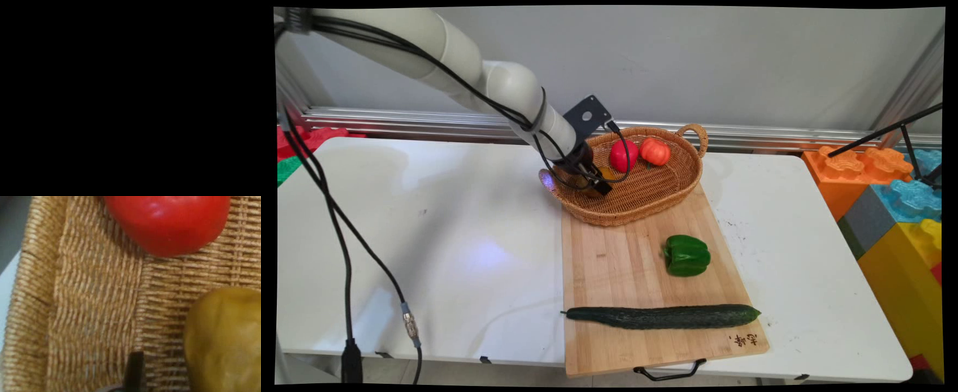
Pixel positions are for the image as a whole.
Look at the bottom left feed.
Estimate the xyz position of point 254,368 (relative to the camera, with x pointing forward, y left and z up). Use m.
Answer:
(0.179, -0.057, -0.034)

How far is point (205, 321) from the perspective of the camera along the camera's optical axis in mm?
197

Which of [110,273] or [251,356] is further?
[110,273]

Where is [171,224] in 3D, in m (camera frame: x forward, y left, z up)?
(0.200, -0.021, 0.036)

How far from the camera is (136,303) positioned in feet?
0.794

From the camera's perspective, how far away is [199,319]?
20.1cm

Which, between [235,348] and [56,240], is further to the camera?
[56,240]

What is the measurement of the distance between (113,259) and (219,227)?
6.6 cm

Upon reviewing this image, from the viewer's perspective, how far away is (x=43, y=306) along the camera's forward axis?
207 mm

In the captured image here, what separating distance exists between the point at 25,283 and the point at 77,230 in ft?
0.156

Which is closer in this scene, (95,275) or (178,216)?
(178,216)

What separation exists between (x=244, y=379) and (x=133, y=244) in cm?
10.8

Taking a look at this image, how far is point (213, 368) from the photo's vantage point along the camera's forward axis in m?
0.186

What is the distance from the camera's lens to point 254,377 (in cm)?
17.8

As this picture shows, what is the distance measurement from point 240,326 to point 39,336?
10.0cm

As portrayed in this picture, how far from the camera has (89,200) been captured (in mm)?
233

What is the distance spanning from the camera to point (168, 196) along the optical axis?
0.636ft

